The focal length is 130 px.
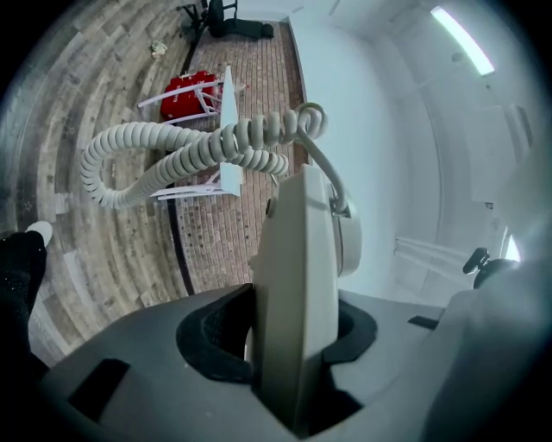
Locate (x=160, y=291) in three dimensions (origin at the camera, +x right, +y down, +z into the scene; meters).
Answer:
(-0.995, 0.626, 0.838)

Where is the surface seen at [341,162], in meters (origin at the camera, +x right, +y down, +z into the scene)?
(0.674, -0.576, 1.173)

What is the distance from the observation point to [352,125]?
1.132 meters

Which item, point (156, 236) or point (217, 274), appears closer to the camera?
point (156, 236)

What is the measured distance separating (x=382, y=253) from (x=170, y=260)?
253.3cm

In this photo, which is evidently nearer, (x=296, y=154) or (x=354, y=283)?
(x=296, y=154)

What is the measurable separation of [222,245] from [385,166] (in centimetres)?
209.7

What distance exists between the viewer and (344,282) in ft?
4.675

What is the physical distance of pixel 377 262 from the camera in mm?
1474

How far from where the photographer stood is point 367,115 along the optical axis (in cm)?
114.1

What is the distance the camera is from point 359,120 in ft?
3.724

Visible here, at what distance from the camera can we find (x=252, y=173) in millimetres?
1177

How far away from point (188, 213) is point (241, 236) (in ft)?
1.868

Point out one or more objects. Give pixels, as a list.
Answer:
- handset (297, 277)

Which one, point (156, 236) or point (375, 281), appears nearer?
point (156, 236)

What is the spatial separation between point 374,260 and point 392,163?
51.17 inches

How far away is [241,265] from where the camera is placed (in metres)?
1.302

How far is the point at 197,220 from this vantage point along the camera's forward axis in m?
1.159
